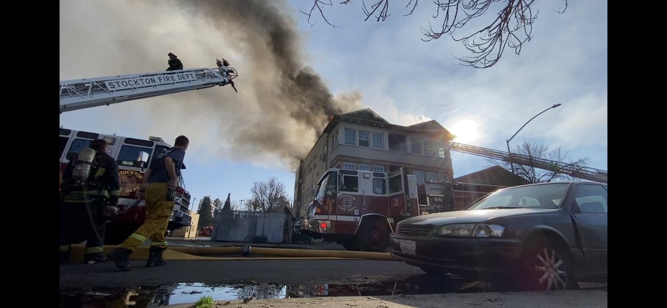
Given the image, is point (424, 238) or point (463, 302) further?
point (424, 238)

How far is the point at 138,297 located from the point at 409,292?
260 cm

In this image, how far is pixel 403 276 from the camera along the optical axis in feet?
14.6

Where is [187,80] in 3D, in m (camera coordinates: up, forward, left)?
(2.17, 8.99, 4.32)

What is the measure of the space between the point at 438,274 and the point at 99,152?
17.7ft

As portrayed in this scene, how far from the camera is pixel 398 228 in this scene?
4.92 m

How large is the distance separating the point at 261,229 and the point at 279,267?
12670mm

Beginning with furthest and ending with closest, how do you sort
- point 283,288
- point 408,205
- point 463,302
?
1. point 408,205
2. point 283,288
3. point 463,302

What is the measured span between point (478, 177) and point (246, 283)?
19818 mm

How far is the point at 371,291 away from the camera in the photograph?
128 inches

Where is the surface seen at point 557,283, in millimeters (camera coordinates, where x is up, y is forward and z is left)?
(-1488, 3492, -2562)

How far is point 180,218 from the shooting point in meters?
7.88

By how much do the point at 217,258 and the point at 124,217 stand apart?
116 inches

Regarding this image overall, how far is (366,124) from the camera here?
2561cm

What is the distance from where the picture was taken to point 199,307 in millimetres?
2221

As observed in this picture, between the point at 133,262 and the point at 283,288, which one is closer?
the point at 283,288

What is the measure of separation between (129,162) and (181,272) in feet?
16.2

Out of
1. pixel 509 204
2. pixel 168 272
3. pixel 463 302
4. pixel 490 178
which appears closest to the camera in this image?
pixel 463 302

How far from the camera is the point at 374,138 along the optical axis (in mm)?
25875

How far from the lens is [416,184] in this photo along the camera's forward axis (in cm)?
939

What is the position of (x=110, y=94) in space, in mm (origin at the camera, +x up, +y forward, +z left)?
(1418, 7297, 5326)

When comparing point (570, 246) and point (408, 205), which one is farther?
point (408, 205)

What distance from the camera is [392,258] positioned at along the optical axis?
6781 mm
